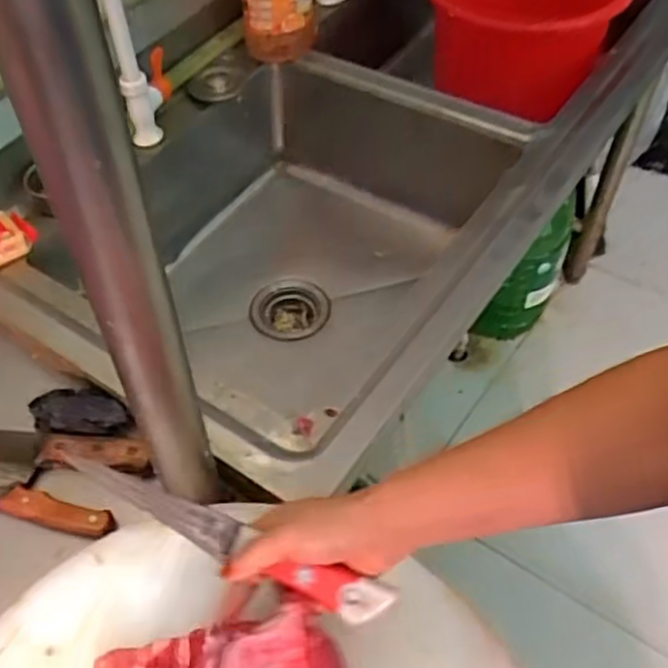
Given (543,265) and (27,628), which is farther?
(543,265)

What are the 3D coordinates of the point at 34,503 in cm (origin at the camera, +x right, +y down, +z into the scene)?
(-28.8, 16.3, 69.2)

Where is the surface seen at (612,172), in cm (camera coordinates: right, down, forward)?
(54.5, -32.0, 153.9)

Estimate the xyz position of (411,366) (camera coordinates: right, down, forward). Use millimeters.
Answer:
(74, 32, 741)

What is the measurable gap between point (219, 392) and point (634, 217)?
1515 mm

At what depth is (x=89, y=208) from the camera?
0.39 m

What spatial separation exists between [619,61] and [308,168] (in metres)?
0.49

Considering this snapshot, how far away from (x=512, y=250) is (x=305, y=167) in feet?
1.75

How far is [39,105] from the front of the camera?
0.34 m

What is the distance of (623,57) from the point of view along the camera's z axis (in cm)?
104.6

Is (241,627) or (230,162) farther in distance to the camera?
(230,162)

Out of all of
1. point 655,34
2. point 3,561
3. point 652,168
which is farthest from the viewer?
point 652,168

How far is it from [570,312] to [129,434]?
1396mm

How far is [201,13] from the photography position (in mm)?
1041

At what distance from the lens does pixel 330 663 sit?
502mm

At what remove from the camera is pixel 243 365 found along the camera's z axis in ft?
3.32

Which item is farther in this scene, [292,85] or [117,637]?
[292,85]

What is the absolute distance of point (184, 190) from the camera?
1178 mm

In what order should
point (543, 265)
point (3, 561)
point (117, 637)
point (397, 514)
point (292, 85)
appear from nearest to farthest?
point (397, 514) → point (117, 637) → point (3, 561) → point (292, 85) → point (543, 265)

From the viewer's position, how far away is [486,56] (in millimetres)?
1080

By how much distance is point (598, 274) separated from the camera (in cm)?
189.4

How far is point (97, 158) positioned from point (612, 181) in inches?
55.09

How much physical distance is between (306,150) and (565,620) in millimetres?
920
